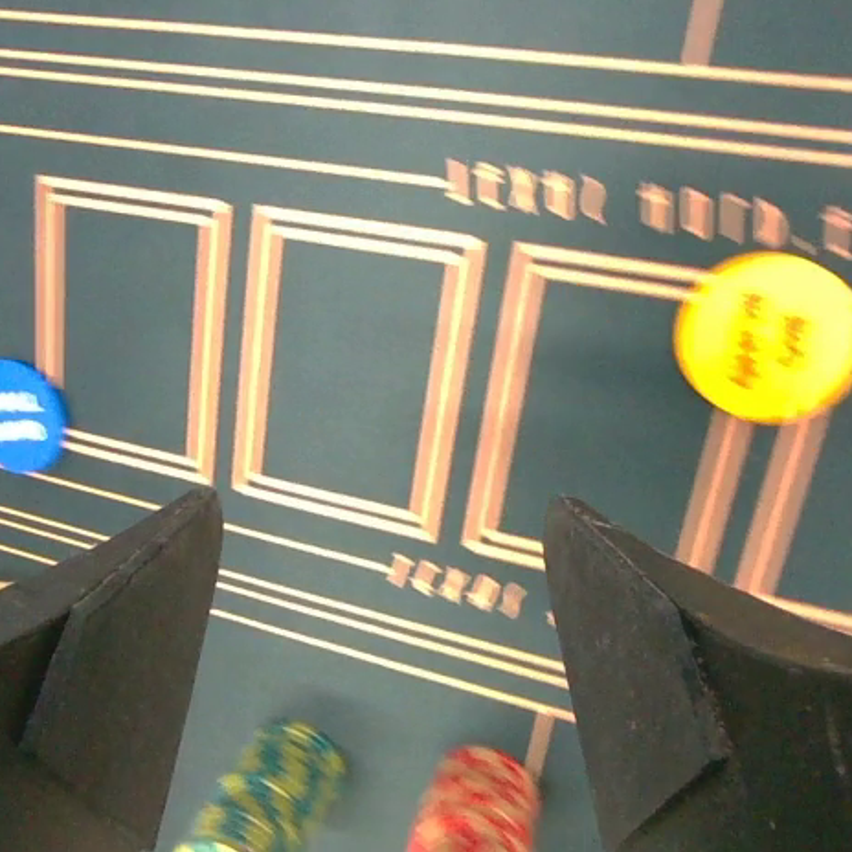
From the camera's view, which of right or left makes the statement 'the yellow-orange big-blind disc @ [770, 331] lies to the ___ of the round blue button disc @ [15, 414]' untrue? Left
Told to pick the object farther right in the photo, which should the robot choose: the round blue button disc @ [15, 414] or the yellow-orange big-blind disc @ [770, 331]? The yellow-orange big-blind disc
